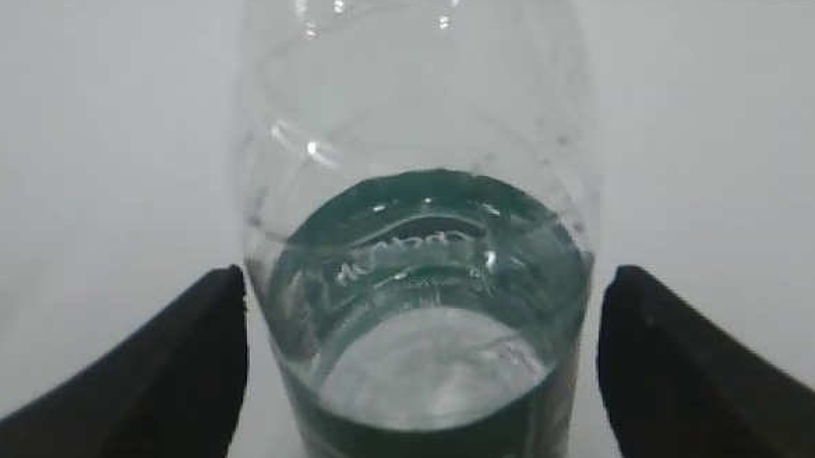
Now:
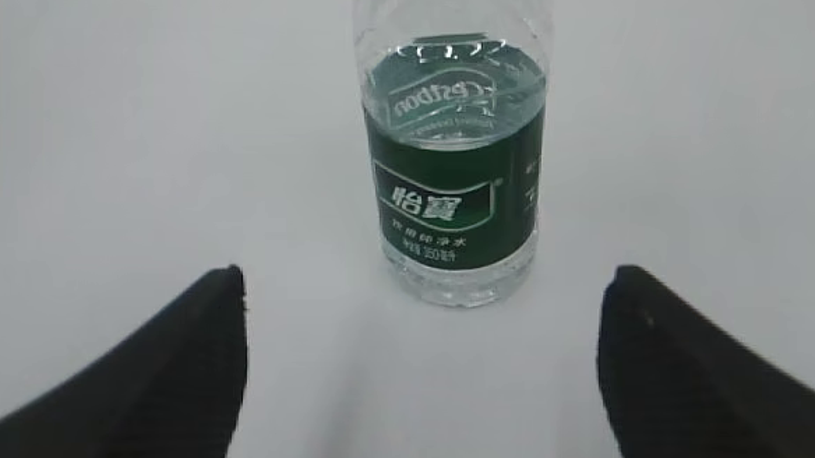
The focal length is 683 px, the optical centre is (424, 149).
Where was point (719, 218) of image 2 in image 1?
out of view
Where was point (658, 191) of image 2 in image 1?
hidden
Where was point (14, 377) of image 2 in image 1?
out of view
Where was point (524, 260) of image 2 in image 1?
out of view
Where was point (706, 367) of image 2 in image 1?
on the gripper
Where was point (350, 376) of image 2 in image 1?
out of view
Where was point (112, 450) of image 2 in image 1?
on the gripper
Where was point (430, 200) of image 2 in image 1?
out of view
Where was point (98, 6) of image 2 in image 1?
out of view
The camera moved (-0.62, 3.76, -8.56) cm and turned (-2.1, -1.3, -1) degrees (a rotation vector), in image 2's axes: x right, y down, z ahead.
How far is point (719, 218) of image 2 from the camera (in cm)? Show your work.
In image 1: out of view, so can't triangulate
Estimated depth: about 27.2 cm
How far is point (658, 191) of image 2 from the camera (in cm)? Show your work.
In image 1: hidden, so can't triangulate
Estimated depth: about 28.5 cm
